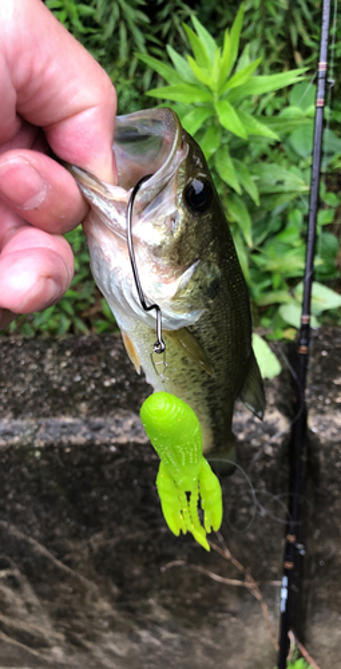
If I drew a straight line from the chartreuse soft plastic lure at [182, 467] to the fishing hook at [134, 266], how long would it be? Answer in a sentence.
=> It's about 6.7cm.
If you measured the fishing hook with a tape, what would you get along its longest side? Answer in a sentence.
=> I make the fishing hook about 5.5cm.
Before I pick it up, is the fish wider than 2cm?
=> yes
